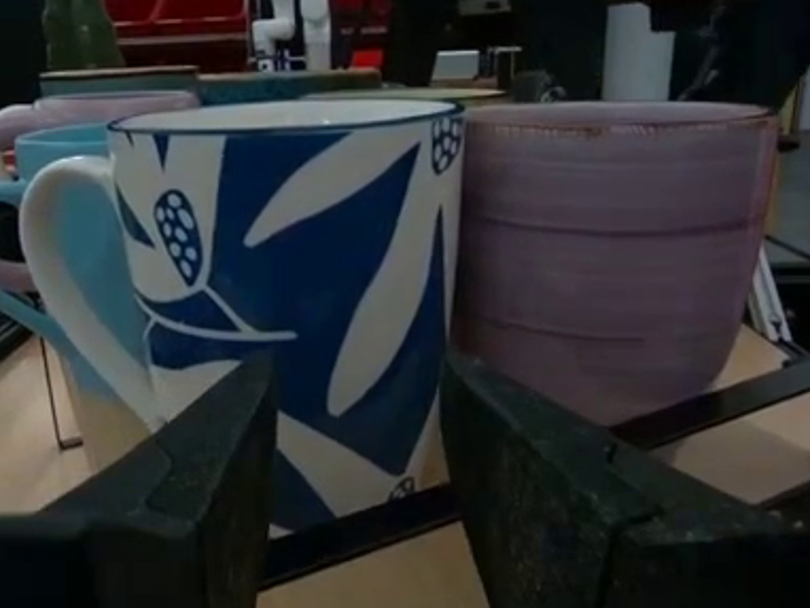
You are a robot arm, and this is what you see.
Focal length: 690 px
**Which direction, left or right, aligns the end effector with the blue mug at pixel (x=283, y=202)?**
left

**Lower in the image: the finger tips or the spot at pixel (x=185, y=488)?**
In the image, the spot at pixel (x=185, y=488) appears lower than the finger tips.

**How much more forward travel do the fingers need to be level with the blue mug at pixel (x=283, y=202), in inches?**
I'd say 1.3 inches.

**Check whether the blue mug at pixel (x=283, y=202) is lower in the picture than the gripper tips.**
No.

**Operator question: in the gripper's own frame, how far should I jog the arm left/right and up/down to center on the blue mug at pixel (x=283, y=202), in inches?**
It's 0.6 inches to the left and 0.9 inches up.

